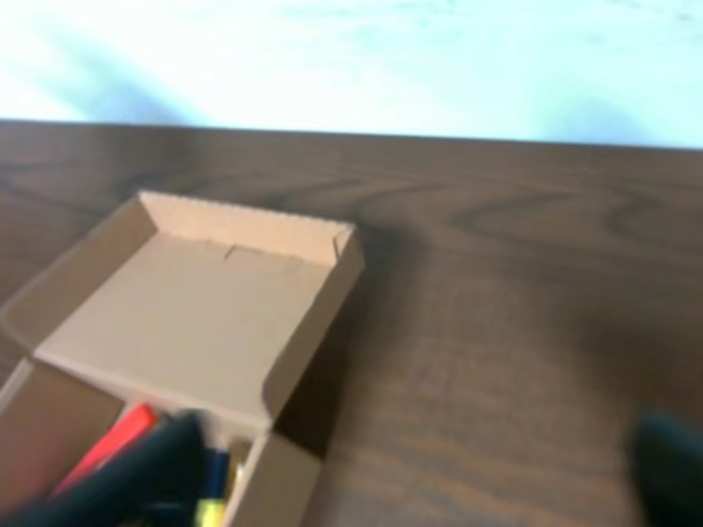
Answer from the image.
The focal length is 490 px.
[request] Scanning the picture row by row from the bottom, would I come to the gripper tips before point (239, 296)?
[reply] Yes.
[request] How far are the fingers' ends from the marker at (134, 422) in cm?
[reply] 33.2 centimetres.
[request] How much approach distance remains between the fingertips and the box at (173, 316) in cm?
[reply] 21.9 centimetres.
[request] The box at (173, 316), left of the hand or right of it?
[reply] Left.
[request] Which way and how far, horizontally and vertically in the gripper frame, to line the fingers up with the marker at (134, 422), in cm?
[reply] 20.3 centimetres to the left and 17.3 centimetres down.
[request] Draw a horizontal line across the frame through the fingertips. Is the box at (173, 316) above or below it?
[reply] Above.
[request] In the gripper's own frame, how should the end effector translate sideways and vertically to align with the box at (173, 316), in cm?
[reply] 16.8 centimetres to the left and 9.8 centimetres down.
